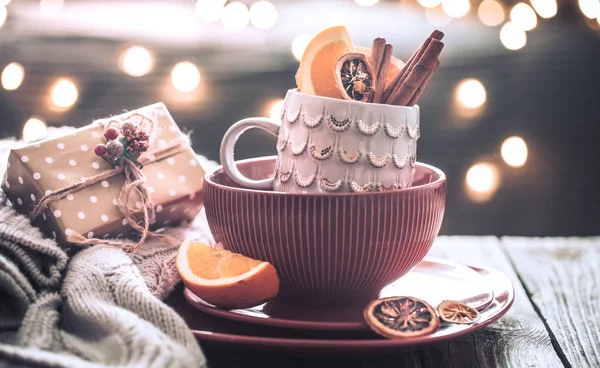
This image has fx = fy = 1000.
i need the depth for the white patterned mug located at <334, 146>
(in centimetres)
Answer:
~61.3 cm
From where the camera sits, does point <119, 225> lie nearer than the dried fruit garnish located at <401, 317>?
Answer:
No
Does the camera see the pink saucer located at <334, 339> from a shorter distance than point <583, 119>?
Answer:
Yes
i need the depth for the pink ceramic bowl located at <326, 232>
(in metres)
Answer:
~0.597 m
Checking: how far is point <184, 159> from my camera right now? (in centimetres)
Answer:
~72.8 cm
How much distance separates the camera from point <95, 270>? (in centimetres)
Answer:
~60.3 cm
